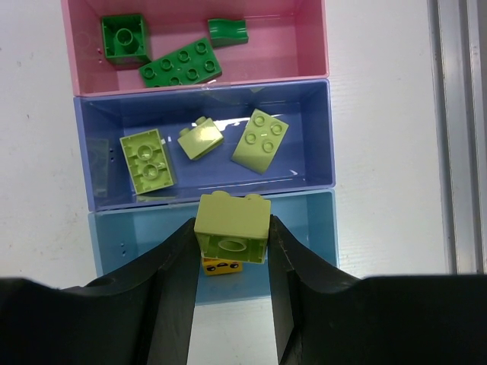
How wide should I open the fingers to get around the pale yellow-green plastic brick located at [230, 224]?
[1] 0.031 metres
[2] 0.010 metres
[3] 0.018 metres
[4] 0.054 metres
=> [1]
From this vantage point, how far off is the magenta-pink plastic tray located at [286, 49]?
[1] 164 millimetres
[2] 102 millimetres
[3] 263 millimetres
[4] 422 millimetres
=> [3]
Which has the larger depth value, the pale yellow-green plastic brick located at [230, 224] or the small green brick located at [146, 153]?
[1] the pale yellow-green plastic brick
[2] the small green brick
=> [2]
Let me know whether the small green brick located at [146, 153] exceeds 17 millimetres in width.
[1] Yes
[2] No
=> [1]
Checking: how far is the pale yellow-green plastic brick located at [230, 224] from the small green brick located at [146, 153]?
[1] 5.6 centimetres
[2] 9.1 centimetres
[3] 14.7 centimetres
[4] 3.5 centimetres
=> [3]
